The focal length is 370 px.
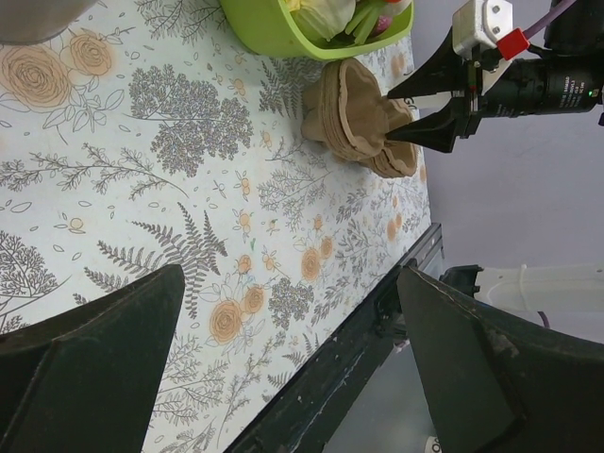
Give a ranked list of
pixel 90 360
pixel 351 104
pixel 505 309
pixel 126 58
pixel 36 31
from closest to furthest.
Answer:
pixel 90 360, pixel 36 31, pixel 126 58, pixel 351 104, pixel 505 309

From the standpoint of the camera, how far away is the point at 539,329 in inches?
3.34

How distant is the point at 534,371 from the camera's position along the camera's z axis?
0.067 meters

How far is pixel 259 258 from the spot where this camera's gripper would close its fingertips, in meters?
0.238

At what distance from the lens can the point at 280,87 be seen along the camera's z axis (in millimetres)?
412

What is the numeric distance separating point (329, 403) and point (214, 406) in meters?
0.213

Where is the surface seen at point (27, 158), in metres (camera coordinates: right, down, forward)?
(-0.160, -0.043, 0.219)

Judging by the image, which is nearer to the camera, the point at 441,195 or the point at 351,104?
the point at 351,104

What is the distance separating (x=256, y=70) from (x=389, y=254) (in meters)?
0.404

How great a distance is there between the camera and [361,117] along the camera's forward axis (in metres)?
0.444

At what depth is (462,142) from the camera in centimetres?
80.3

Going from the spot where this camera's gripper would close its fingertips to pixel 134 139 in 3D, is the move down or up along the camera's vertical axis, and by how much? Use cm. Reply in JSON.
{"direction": "up", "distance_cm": 8.5}

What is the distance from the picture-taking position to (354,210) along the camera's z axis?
55.3cm

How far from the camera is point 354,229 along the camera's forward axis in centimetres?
55.3

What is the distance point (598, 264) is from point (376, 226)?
11.99 inches

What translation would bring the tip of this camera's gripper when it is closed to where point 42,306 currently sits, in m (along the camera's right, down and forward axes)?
(-0.154, 0.029, 0.076)

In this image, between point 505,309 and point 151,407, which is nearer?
point 151,407

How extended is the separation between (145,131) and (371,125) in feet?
0.888

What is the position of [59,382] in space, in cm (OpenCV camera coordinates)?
(-4.6, 3.0, 7.2)

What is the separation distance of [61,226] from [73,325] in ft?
0.587

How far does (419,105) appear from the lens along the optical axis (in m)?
0.664

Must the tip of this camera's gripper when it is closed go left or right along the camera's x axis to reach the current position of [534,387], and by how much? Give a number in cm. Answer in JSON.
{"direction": "right", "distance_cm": 4.5}

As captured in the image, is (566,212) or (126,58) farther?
(566,212)

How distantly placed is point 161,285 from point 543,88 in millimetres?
407

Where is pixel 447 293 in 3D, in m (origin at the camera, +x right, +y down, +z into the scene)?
(0.046, 0.019, 0.110)

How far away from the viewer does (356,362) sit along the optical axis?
0.558 m

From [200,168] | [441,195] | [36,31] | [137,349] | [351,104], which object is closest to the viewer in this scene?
[137,349]
